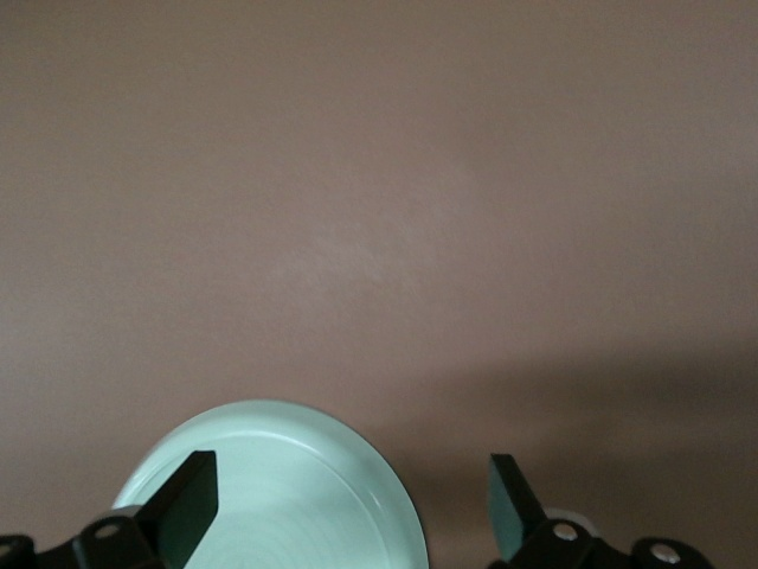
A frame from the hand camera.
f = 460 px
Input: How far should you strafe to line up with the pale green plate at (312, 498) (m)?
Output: 0.025 metres to the left, more or less.
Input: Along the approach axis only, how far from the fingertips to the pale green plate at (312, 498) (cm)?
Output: That'd be 5.7 centimetres.
